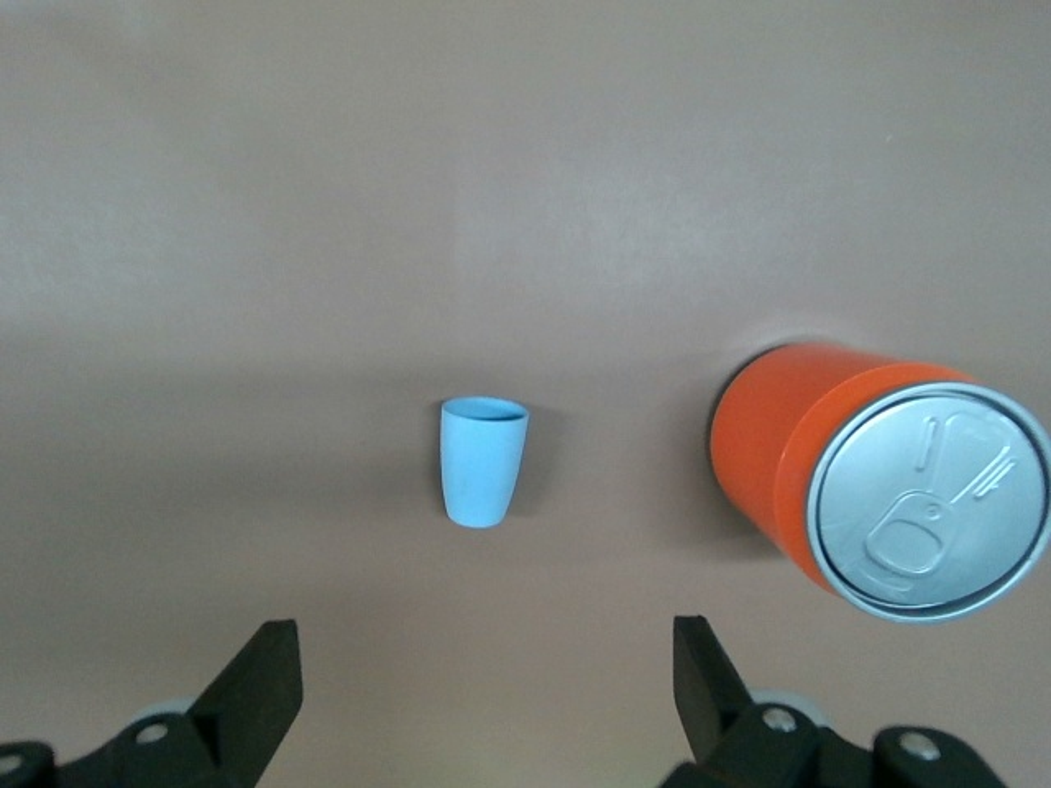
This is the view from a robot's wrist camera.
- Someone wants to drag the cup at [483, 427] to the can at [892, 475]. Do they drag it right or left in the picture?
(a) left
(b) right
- (b) right
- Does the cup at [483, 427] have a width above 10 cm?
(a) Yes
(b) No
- (b) No
